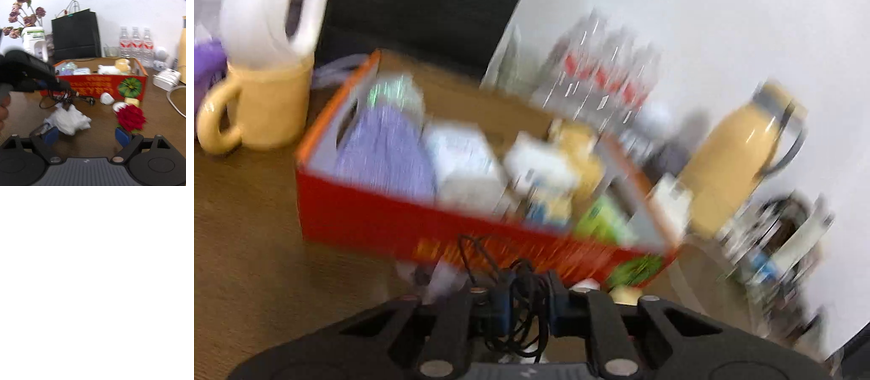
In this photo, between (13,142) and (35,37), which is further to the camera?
(35,37)

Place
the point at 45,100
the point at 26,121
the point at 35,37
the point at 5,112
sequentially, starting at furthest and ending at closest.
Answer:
1. the point at 35,37
2. the point at 45,100
3. the point at 26,121
4. the point at 5,112

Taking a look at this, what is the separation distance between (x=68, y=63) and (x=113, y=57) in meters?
0.196

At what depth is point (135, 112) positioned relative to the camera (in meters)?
0.178

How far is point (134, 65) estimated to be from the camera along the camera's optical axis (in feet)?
1.345

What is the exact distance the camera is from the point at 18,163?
39 mm

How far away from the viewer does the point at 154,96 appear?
27.2 centimetres

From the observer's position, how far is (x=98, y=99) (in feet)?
0.928

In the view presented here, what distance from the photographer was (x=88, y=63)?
475 millimetres

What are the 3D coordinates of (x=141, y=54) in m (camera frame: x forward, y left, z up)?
(0.505, -0.259, 0.209)

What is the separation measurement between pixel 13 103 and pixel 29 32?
316 millimetres

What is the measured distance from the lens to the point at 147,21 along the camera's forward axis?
1.400 feet

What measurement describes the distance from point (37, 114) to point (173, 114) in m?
0.350

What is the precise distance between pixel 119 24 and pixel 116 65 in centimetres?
32.0

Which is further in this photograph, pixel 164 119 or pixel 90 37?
pixel 90 37

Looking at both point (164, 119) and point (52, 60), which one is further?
point (52, 60)

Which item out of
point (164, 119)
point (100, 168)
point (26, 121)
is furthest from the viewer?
point (26, 121)

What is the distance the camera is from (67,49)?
1.776ft

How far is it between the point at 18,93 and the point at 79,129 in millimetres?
389

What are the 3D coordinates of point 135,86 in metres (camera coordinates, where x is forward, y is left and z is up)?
(0.241, -0.101, 0.017)

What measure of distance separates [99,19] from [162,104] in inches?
21.22

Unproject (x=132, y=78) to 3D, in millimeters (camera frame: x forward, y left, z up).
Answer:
(233, -90, 35)

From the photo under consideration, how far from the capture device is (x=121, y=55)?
21.20 inches
